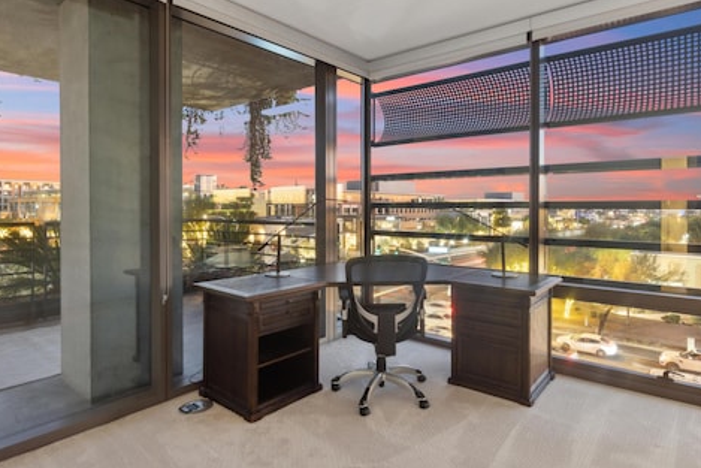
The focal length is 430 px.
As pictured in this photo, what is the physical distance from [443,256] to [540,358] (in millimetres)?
1283

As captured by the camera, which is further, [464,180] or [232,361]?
[464,180]

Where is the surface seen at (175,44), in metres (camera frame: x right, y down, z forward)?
(-1.17, -1.29, 2.88)

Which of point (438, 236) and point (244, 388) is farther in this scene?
point (438, 236)

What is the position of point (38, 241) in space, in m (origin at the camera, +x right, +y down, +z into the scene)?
(-1.77, 0.03, 2.53)

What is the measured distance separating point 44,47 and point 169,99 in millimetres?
681

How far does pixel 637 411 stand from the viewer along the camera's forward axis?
2.58 metres

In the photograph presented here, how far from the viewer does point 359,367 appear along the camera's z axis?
341 cm

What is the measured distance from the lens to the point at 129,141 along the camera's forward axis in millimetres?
2726

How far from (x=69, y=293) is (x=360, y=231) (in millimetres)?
2521

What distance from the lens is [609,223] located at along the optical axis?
3.01 m

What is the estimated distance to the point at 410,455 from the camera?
2208 millimetres

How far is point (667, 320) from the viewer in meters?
2.83

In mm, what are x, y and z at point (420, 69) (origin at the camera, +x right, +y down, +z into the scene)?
(666, -1547, 3883)

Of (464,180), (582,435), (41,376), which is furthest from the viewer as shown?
(464,180)

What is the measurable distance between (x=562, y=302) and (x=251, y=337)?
91.2 inches

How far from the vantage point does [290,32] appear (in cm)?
338

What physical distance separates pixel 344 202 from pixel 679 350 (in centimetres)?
287

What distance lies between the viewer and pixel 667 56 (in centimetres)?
269

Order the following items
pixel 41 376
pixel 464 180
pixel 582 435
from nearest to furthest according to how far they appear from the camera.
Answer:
pixel 582 435 < pixel 41 376 < pixel 464 180

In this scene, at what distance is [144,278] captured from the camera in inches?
111

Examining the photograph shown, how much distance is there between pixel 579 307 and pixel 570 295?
117 mm

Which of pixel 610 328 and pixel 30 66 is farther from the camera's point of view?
pixel 610 328
